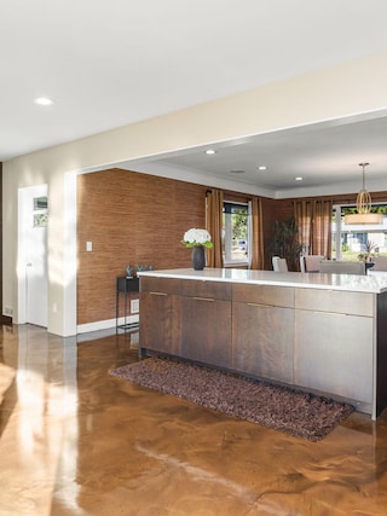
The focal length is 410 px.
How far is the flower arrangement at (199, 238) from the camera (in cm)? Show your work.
Opposite edges: (182, 238), (211, 239)
Physical size ≈ 30.4 cm
Apparent size = √((211 - 182)² + (239 - 238)²) = 29 px
Distance from the camera = focal length × physical size / apparent size = 410 × 30.4 / 29 = 429.8 cm
